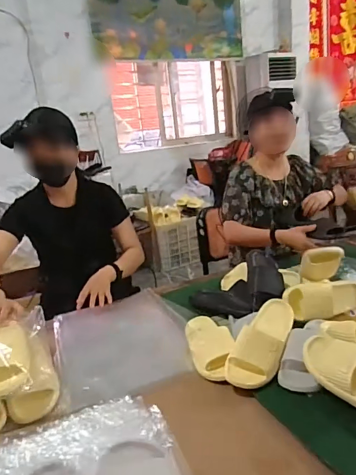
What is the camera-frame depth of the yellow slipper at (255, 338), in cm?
90.4
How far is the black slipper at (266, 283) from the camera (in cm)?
111.9
